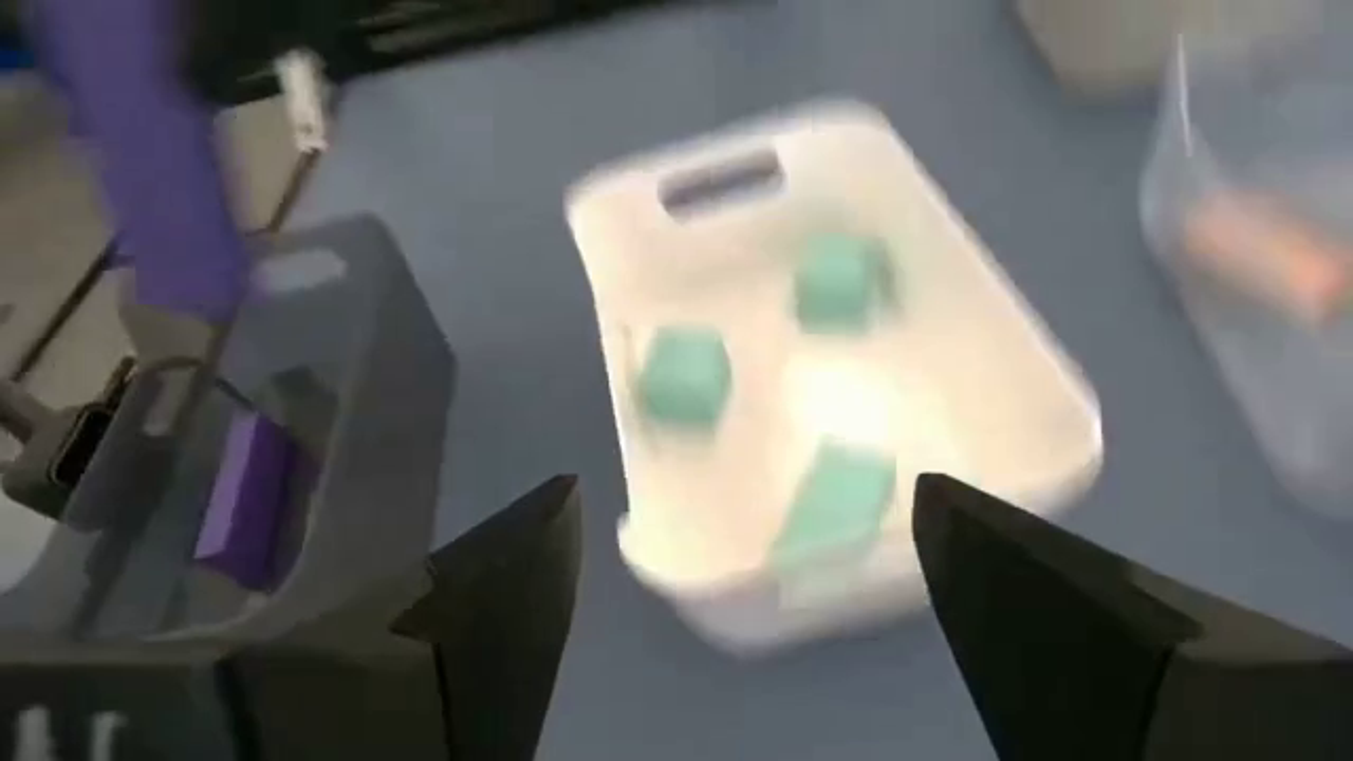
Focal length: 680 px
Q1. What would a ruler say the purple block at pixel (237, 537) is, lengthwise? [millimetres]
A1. I'd guess 72 mm.

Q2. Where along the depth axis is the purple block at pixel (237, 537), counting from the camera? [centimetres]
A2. 28.6 cm or so.

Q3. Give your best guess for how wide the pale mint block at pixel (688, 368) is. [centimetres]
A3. Around 3.7 cm across.

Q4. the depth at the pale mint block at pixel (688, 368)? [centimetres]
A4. Maybe 27.6 cm.

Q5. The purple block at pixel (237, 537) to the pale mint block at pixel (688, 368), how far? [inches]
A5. I'd say 8.0 in.

